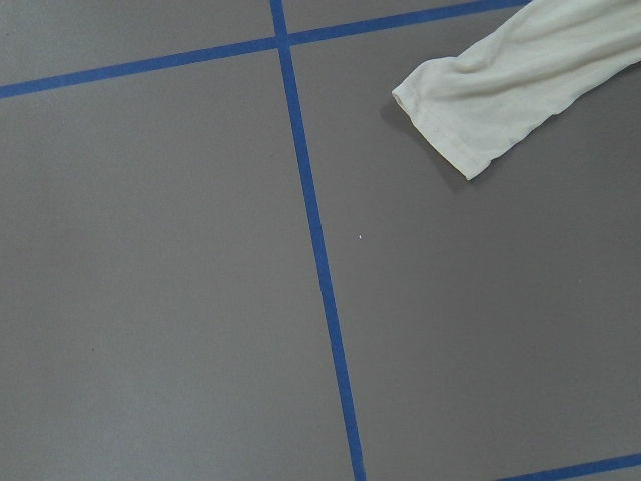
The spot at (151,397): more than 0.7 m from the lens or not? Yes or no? no
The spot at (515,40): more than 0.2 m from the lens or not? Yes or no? yes
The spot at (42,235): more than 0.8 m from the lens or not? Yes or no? no
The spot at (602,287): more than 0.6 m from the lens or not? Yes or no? no
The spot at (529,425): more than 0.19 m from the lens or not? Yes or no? yes
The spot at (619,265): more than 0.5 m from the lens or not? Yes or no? no
